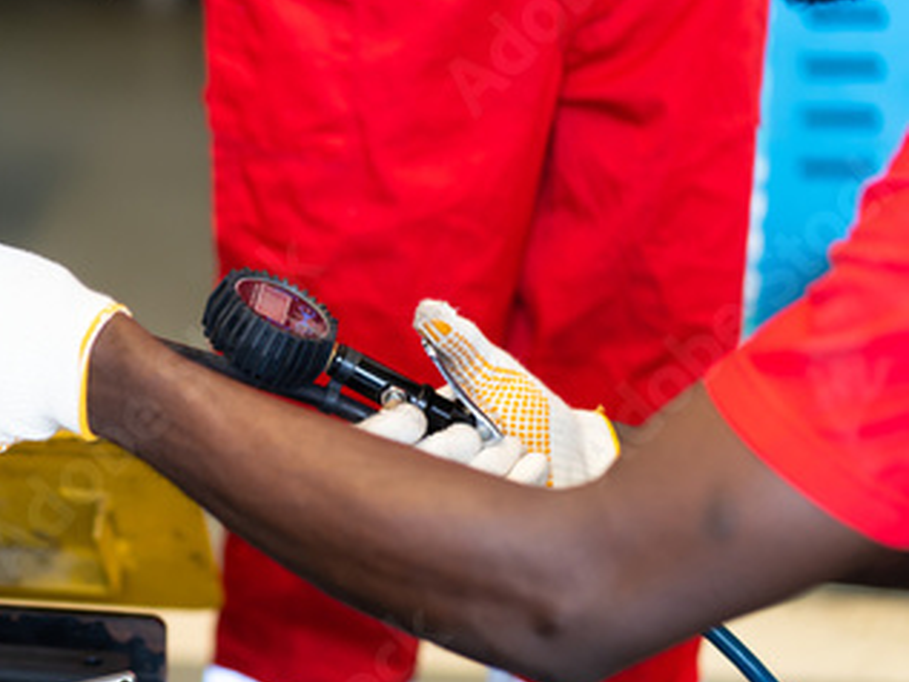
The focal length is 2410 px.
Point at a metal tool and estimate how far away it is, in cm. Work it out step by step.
Location: (302, 353)
Opposite edges: (207, 308), (474, 422)
Apparent span = sqrt((474 - 207)**2 + (422 - 308)**2) = 290 px
True span ~ 20.2 cm
Depth = focal length * true span / apparent span = 2410 * 20.2 / 290 = 167.9 cm
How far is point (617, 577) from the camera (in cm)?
149.7
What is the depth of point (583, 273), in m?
2.121
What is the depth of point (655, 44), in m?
2.022
